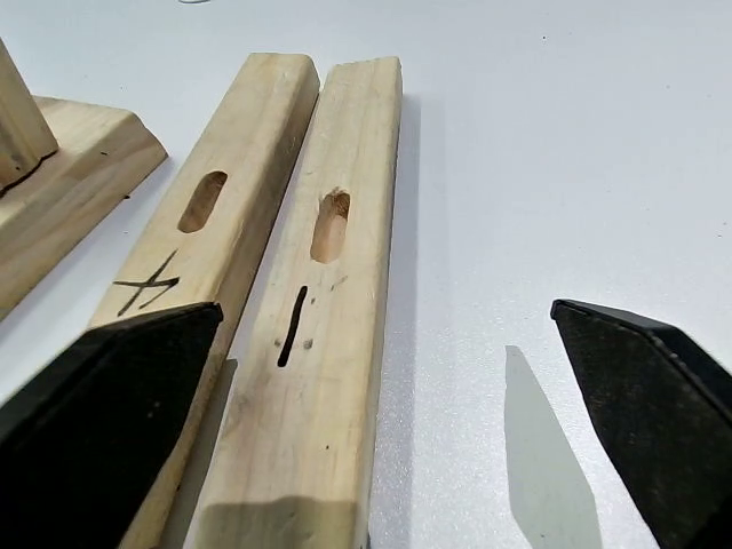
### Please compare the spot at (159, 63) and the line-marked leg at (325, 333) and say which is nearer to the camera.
Looks like the line-marked leg at (325, 333).

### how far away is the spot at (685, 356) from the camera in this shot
Roughly 5.9 centimeters from the viewpoint.

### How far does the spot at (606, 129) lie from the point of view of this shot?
15.9 centimeters or so.

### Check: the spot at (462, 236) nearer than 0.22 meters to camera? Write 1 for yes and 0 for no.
1

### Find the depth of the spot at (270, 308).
Roughly 10.7 centimeters.

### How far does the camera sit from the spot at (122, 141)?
The camera is 16.3 centimeters from the spot at (122, 141).

